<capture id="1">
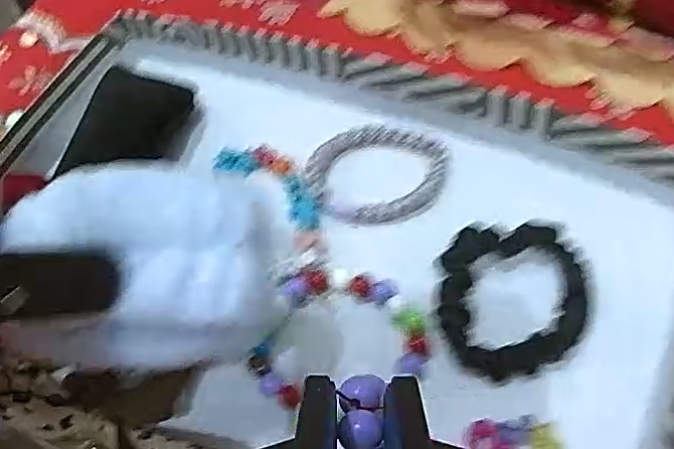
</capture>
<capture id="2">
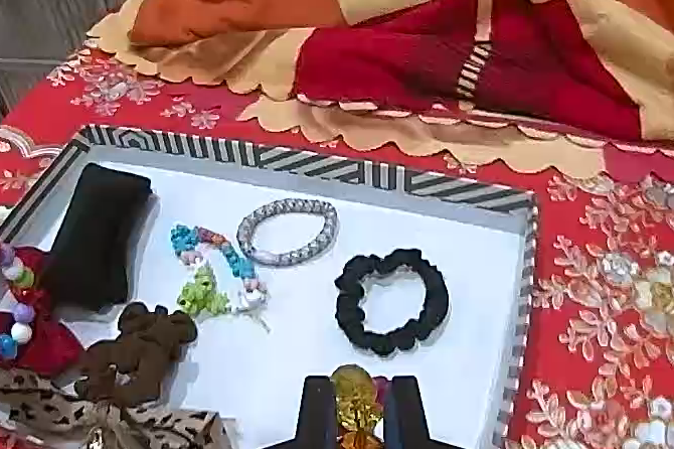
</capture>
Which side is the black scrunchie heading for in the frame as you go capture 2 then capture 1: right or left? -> right
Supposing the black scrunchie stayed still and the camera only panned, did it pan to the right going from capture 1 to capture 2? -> yes
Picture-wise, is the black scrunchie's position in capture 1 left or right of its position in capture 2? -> right
